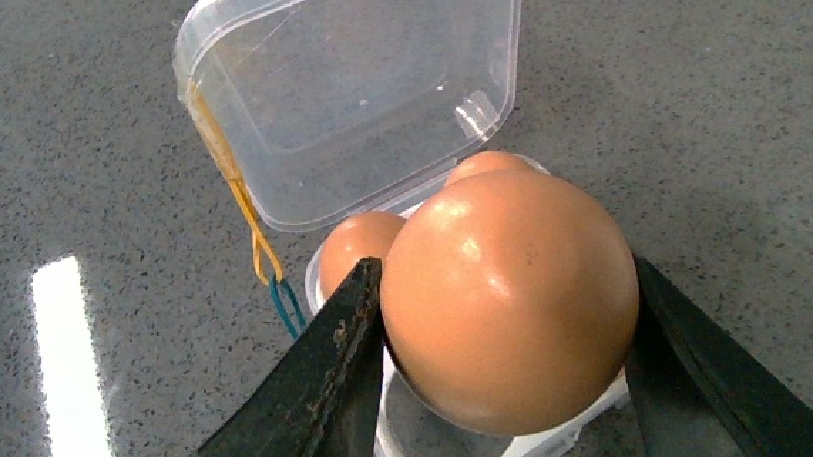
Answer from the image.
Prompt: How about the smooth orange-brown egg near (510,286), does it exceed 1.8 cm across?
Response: Yes.

